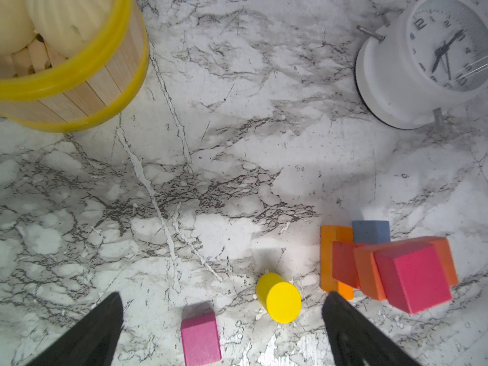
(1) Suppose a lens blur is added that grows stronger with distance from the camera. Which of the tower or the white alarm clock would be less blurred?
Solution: the tower
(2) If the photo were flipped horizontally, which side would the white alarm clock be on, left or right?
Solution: left
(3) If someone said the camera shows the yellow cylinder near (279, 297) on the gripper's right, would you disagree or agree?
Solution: agree
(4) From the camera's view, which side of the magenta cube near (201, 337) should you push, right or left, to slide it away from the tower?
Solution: right
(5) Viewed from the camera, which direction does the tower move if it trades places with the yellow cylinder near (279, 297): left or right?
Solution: left
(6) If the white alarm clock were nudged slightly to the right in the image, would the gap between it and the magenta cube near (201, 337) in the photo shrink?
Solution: no
